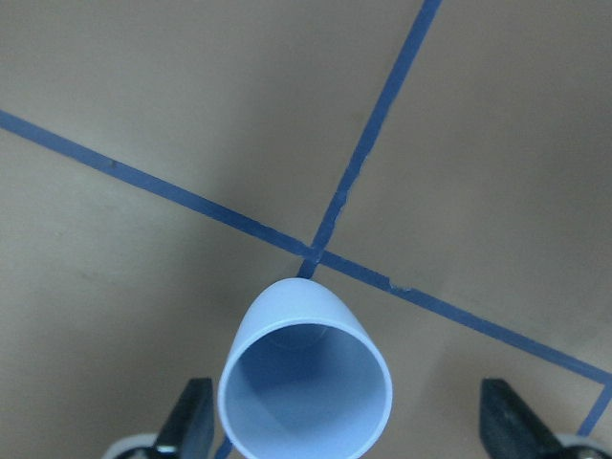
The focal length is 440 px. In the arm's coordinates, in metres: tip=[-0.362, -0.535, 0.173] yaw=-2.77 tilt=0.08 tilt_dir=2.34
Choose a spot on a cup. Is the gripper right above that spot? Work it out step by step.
Cup: at (306, 383)
Going straight down, the gripper lands at: (328, 319)
Error right in the picture ≈ -0.011 m
Error up in the picture ≈ -0.062 m
Picture right, in the arm's axes = (cos(yaw), sin(yaw)) = (cos(-2.77), sin(-2.77)) = (-0.932, -0.363)
Picture up, in the arm's axes = (-sin(yaw), cos(yaw)) = (0.363, -0.932)
Move = error right · picture right + error up · picture up = -0.011 · (-0.932, -0.363) + (-0.062) · (0.363, -0.932) = (-0.012, 0.062) m
Goal = tip + move = (-0.362, -0.535) + (-0.012, 0.062) = (-0.374, -0.473) m
Length of the move = √((-0.012)² + 0.062²) = 0.063 m
Lined up (within 0.02 m)? 0.063 ≥ 0.02, so no
